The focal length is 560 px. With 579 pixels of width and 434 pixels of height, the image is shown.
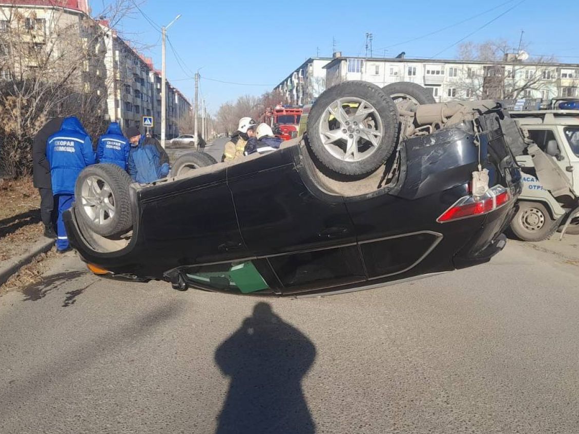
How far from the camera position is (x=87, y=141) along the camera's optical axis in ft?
24.9

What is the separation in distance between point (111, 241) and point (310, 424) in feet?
9.80

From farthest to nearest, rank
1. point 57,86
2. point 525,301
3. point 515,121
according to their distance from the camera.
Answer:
point 57,86 > point 525,301 > point 515,121

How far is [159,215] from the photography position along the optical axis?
485 centimetres

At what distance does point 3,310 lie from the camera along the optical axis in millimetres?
5567

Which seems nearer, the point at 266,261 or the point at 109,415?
the point at 109,415

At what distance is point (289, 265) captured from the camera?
453 centimetres

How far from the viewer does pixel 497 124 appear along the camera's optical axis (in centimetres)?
436

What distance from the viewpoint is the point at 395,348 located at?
4.56 m

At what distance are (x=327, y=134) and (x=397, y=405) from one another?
1.92 meters

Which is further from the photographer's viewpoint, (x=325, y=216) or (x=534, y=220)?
(x=534, y=220)

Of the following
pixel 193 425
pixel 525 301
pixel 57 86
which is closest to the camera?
pixel 193 425

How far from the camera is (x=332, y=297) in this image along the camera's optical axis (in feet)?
19.8

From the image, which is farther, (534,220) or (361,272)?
(534,220)

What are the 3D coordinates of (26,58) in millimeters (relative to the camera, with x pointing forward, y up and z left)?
(14103, 3921, 6492)

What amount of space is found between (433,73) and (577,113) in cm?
7156

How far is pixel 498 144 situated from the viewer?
4.38m

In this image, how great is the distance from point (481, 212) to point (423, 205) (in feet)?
1.49

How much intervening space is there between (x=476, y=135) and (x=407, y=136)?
0.50 metres

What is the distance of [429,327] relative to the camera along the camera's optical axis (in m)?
5.10

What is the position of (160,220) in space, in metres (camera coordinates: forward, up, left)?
(4.85, -0.03, 1.11)

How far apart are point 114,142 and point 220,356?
4729mm

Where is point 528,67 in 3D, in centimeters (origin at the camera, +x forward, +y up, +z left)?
(5937, 1587, -2533)
